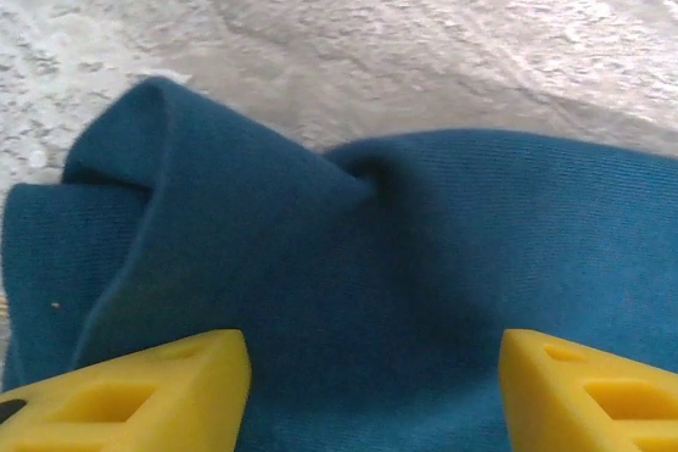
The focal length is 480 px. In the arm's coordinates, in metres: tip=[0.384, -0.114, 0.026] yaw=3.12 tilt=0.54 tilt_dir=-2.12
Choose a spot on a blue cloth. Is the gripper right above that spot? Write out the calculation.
Blue cloth: at (373, 264)
Going straight down, the gripper lands at: (368, 354)
Offset right in the picture ~ 0.001 m
Offset up in the picture ~ 0.019 m
Picture right, in the arm's axes = (cos(yaw), sin(yaw)) = (cos(3.12), sin(3.12)) = (-1.000, 0.022)
Picture up, in the arm's axes = (-sin(yaw), cos(yaw)) = (-0.022, -1.000)
Move = offset right * picture right + offset up * picture up = 0.001 * (-1.000, 0.022) + 0.019 * (-0.022, -1.000) = (-0.001, -0.019) m
New position = tip + move = (0.384, -0.114) + (-0.001, -0.019) = (0.383, -0.133) m
Distance to move = sqrt((-0.001)**2 + (-0.019)**2) = 0.019 m
Lined up (within 0.02 m)? 0.019 < 0.02, so yes
